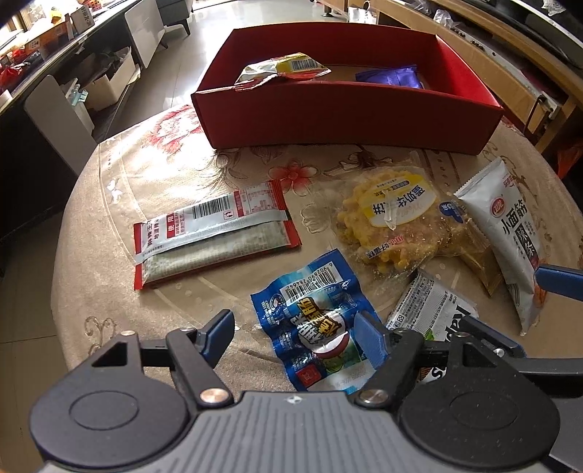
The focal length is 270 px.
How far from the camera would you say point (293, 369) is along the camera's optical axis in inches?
5.85

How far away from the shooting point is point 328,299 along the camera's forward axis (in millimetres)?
163

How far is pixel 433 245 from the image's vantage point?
16.2 centimetres

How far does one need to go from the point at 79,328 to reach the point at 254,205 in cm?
18.8

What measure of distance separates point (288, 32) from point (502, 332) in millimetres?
394

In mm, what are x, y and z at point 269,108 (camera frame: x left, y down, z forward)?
(20, -116, 195)

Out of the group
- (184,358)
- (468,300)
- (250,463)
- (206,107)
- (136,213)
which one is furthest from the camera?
(136,213)

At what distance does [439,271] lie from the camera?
0.184 metres

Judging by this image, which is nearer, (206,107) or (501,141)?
(206,107)

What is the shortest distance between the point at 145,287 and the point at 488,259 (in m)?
0.270

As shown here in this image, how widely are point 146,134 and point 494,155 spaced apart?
0.399 metres

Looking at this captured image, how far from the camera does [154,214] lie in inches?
8.39

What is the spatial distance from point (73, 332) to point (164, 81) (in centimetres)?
103.9

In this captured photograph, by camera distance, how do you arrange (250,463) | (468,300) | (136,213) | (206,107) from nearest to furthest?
(250,463) < (468,300) < (206,107) < (136,213)

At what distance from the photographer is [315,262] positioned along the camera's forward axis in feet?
0.593

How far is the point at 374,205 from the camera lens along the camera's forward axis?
6.90 inches

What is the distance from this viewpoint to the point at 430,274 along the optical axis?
6.90 inches

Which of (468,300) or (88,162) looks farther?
(88,162)

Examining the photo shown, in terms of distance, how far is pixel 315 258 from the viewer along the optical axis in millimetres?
191

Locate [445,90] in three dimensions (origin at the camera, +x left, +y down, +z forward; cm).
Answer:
(-18.6, -20.1, 25.2)

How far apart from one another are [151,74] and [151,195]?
42.78 inches

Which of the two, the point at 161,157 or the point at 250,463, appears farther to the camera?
the point at 161,157

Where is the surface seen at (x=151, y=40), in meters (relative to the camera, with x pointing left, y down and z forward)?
(0.602, -0.895, 0.756)
